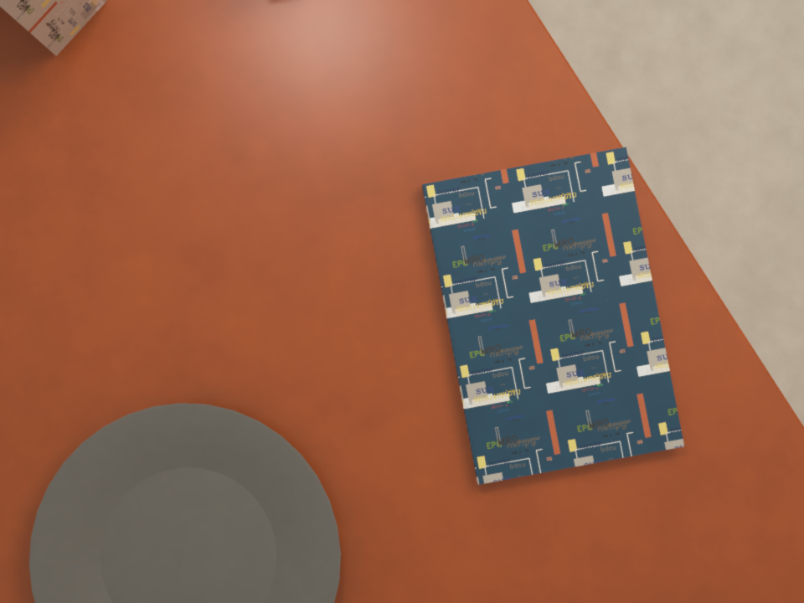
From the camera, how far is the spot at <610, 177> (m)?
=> 1.008m
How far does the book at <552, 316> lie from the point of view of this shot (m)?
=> 1.002m
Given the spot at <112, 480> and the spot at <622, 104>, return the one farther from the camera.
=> the spot at <622, 104>
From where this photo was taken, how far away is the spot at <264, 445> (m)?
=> 0.993m
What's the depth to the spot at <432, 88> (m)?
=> 1.023m
